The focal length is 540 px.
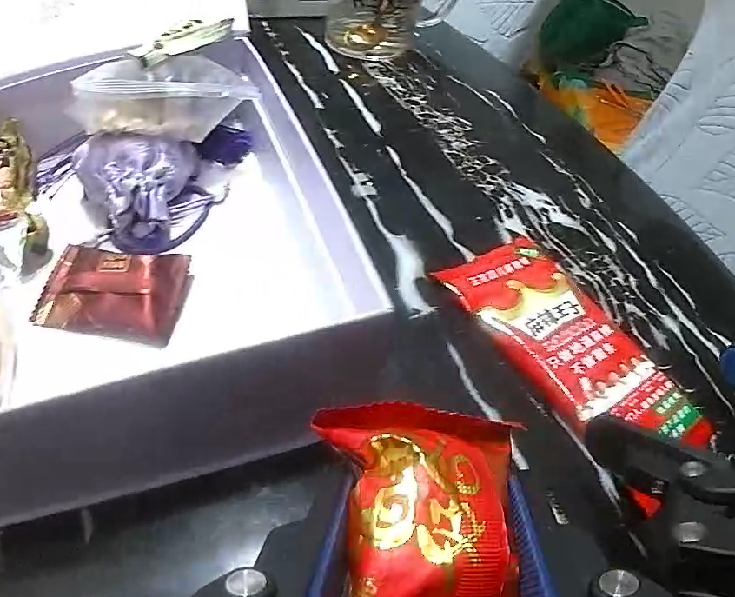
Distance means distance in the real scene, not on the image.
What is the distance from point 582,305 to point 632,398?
0.051 m

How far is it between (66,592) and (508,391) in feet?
0.577

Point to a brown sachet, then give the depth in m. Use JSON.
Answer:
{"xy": [116, 295], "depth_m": 0.196}

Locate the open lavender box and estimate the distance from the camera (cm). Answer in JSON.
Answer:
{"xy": [38, 452], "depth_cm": 12.4}

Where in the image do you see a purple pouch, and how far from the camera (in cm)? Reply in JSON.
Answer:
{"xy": [134, 182], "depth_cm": 21.4}

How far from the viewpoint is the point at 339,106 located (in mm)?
344

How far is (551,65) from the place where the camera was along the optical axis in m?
1.899

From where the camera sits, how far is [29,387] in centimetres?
17.3

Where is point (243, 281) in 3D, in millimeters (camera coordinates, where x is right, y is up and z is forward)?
(-52, 7, 221)

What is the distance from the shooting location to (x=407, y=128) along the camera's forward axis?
0.332 metres

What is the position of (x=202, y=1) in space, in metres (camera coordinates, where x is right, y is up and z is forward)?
(-0.099, 0.174, 0.267)

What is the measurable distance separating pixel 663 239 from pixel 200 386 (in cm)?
27.8

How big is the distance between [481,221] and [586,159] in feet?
0.422

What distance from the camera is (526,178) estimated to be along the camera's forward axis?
308 mm

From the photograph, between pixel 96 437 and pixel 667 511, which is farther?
pixel 96 437

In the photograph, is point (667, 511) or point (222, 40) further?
point (222, 40)

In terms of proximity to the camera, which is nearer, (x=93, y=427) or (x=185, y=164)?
(x=93, y=427)

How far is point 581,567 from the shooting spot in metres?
0.076

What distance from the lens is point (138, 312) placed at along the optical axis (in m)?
0.194

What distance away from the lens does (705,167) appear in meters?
0.473
